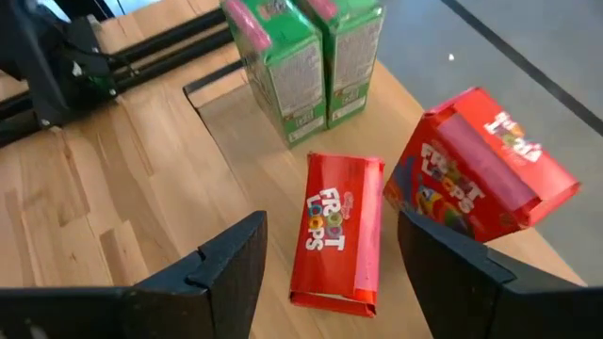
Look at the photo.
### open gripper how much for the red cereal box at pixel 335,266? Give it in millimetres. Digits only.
36

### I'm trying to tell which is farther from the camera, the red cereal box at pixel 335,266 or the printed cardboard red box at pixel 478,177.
printed cardboard red box

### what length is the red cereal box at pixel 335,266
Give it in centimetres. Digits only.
7.1

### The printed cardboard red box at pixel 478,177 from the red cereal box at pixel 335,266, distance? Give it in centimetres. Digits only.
8.6

